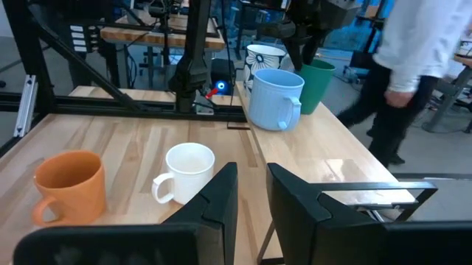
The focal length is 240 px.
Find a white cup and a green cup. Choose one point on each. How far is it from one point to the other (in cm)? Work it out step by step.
White cup: pixel (189, 157), depth ≈ 46.5 cm
Green cup: pixel (317, 72), depth ≈ 47.0 cm
Difference across the image ≈ 30.1 cm
Depth difference = 47.0 - 46.5 = 0.5 cm
Straight-line distance = √(difference across the image² + depth difference²) = √(30.1² + 0.5²) = 30.1 cm
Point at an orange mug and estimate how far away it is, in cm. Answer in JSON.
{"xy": [69, 177], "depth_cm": 38.7}
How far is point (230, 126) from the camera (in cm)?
70.1
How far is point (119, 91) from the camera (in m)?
0.64
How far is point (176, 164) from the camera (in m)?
0.45
